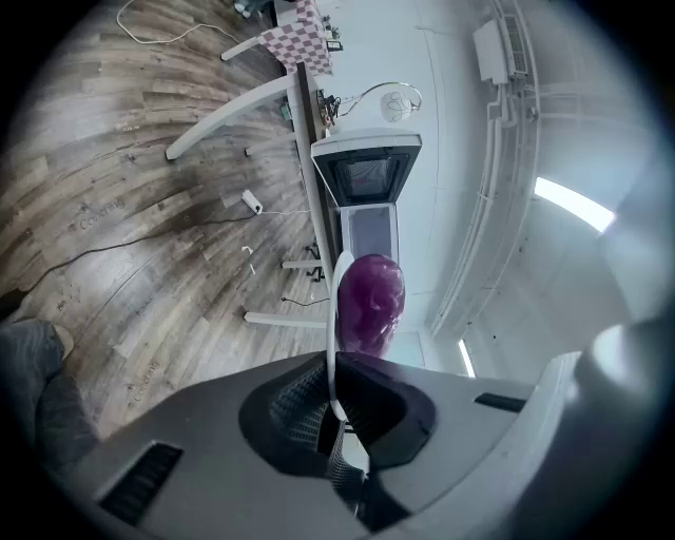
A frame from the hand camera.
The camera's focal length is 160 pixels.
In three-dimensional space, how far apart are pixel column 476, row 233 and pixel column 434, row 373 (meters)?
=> About 3.170 meters
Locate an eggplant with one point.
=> column 369, row 307
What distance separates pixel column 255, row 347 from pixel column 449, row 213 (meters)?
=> About 3.360 meters
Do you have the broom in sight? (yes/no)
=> No
